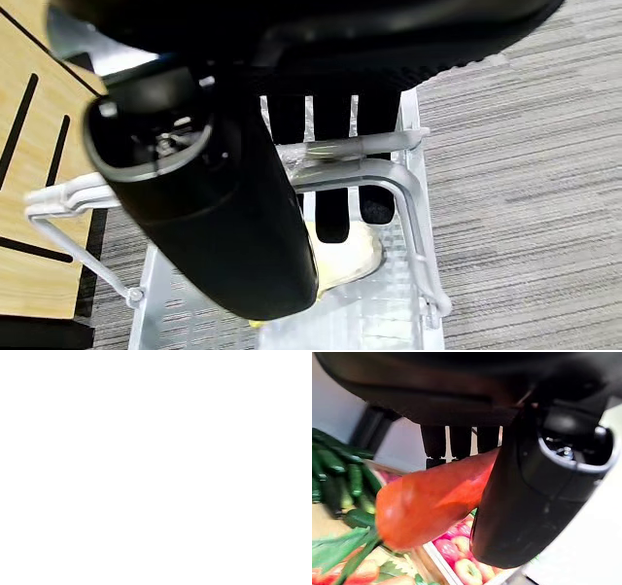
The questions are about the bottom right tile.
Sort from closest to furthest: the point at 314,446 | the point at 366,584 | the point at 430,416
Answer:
the point at 430,416, the point at 366,584, the point at 314,446

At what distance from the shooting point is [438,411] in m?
0.07

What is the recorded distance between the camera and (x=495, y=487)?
0.07 metres

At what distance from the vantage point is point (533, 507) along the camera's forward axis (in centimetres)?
5.8

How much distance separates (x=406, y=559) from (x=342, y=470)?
0.28 meters

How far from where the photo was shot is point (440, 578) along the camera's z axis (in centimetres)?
32.6

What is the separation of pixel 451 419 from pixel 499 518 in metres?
0.05

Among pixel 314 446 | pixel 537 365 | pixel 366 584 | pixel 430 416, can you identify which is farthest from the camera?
pixel 314 446

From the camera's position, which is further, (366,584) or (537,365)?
(366,584)

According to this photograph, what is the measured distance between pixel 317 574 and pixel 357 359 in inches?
11.74

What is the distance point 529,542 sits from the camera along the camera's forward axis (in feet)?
0.23

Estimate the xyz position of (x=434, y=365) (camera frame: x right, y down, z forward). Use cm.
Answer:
(-0.8, -2.5, 4.3)

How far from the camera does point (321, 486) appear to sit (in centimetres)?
41.0

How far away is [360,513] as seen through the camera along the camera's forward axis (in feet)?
1.28

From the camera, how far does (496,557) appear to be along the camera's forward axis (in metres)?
0.08

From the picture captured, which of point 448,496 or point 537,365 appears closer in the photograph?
point 537,365

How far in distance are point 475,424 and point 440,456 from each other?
68mm

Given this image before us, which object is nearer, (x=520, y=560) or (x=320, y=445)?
(x=520, y=560)

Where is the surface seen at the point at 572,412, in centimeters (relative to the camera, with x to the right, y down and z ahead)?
(3.0, -1.6, 4.9)

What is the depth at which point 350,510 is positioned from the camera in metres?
0.39

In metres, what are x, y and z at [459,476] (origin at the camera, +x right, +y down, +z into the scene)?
(-0.004, 0.004, 0.094)

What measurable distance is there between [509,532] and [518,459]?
3.2cm

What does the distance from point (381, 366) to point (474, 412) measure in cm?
3.1
